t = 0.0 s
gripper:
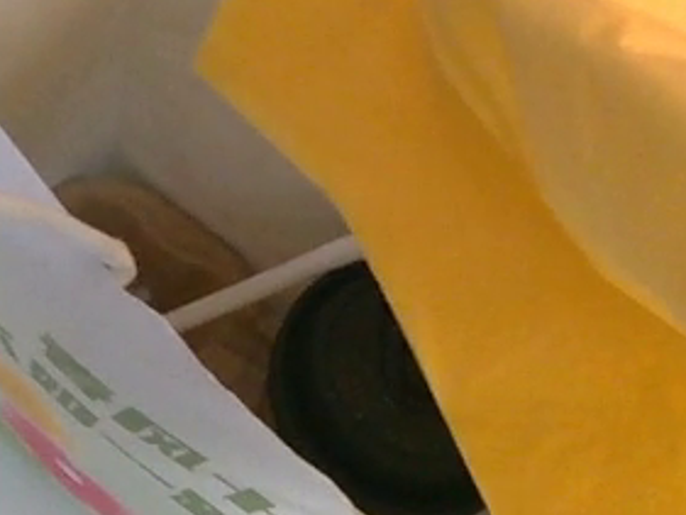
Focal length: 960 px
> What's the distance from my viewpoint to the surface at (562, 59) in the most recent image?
100 mm
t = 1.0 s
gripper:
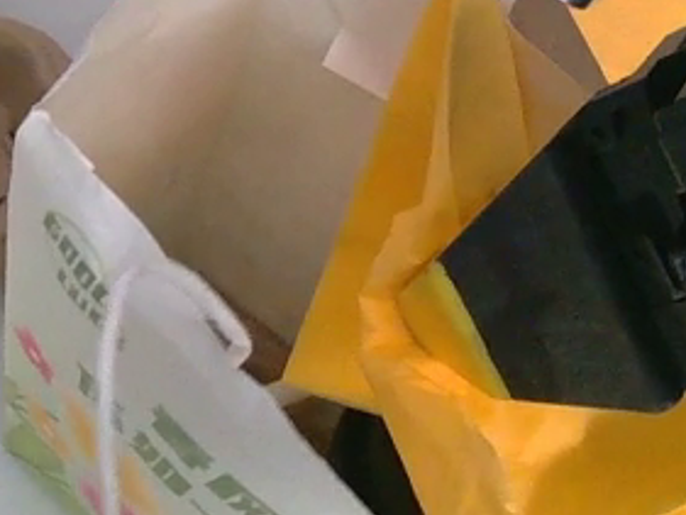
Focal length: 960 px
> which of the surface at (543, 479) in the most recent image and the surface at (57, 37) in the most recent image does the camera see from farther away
the surface at (57, 37) in the most recent image
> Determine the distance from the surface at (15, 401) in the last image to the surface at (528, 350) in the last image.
232 mm
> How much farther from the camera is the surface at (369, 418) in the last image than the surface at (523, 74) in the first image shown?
229 mm
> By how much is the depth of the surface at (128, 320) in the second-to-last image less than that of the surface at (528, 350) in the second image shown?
41 mm
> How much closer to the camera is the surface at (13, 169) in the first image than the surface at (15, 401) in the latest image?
207 mm
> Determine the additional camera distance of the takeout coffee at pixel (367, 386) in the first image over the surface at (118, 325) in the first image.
126 mm
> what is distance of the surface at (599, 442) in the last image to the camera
214 mm
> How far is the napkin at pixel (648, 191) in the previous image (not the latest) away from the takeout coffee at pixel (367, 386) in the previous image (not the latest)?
205 mm
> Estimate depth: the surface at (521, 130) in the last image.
245 mm
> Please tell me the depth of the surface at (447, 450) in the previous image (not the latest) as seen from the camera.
293 mm
